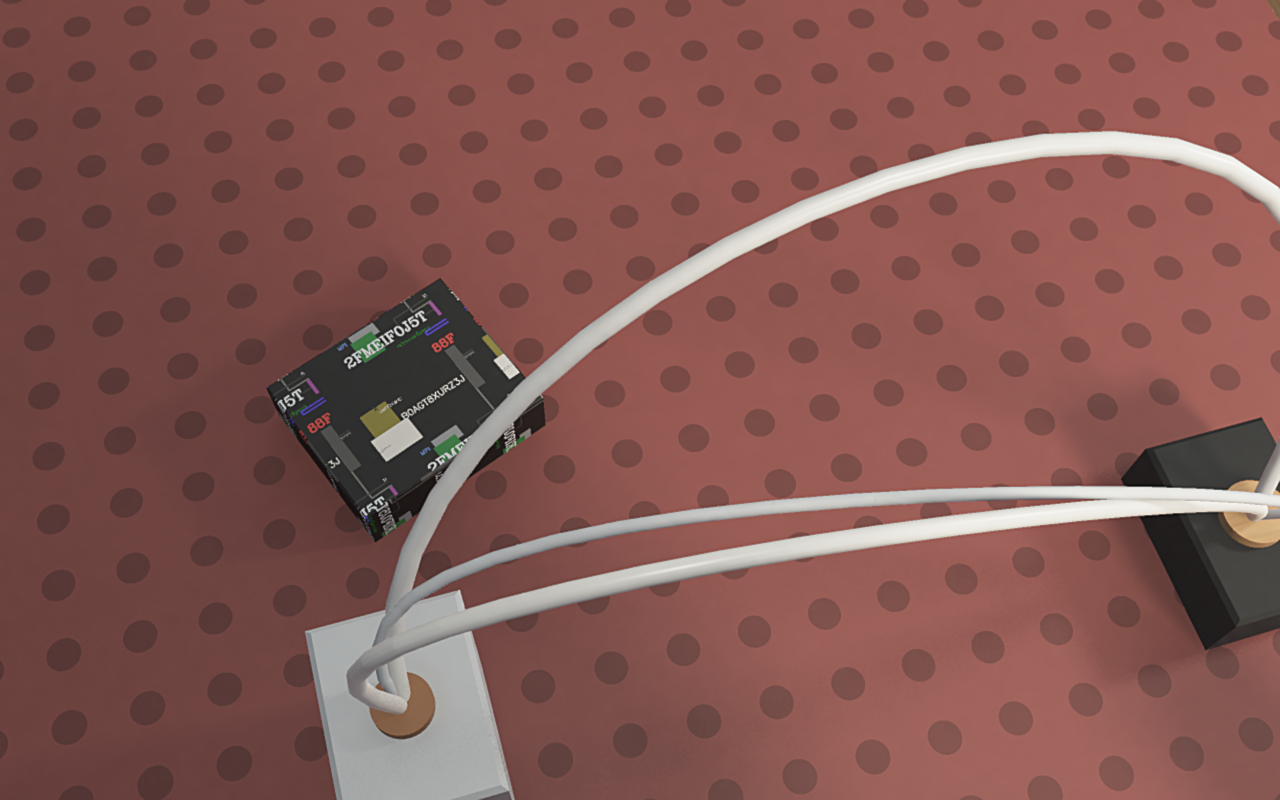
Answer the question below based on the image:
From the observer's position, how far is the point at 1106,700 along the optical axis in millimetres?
543

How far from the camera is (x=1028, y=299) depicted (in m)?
0.628

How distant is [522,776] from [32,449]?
25.4 centimetres

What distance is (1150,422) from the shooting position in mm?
600

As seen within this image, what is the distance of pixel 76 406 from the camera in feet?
1.945

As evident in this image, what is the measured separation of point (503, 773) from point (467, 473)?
10.3 cm

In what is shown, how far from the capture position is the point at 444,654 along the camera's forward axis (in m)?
0.448

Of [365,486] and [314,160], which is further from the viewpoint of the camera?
[314,160]

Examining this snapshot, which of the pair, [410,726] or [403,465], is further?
[403,465]

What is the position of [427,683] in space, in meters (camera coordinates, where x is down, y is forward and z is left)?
(0.091, 0.439, 0.068)

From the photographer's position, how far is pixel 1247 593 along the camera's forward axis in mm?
529

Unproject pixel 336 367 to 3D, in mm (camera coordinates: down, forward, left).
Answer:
(-14, 573, 127)

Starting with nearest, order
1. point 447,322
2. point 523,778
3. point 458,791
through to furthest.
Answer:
point 458,791 < point 523,778 < point 447,322

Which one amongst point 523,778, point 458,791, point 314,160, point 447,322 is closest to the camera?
point 458,791

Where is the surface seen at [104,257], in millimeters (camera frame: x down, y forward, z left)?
(-65, 628, 246)

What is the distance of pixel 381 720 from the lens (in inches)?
17.04

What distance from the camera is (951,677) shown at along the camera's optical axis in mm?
546

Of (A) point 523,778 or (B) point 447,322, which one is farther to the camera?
(B) point 447,322

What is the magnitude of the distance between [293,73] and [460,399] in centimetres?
22.0

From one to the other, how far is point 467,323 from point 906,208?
0.717 ft

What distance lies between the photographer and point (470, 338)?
581mm

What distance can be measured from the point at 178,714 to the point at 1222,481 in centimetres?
42.4

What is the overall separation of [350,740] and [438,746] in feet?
0.092
